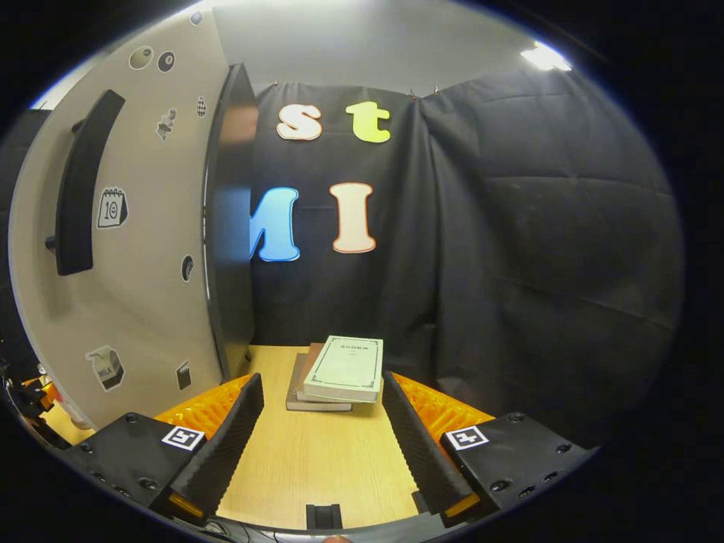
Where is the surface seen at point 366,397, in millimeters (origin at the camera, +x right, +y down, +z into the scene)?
(19, 300, 443)

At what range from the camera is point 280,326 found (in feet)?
2.65

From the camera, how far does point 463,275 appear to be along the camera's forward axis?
72.3 cm

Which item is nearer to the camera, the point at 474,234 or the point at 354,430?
the point at 354,430

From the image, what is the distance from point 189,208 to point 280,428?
52.5 cm

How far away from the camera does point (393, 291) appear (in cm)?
88.7

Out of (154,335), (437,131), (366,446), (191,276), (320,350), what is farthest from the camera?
(437,131)

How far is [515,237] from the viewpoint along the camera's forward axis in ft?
1.95

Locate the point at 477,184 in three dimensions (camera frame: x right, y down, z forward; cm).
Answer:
(39.1, -32.1, 67.9)

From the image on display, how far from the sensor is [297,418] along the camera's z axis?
0.43 m

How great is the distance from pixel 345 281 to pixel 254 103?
2.455 feet

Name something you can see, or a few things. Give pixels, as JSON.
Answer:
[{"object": "long dark handle", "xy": [81, 188]}]

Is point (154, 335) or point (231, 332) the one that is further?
point (231, 332)

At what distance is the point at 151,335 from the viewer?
0.602 feet

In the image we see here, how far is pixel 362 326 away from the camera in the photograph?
88.3 centimetres

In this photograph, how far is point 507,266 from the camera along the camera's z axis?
621mm

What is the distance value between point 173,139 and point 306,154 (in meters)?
0.66

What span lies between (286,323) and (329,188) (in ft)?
1.89
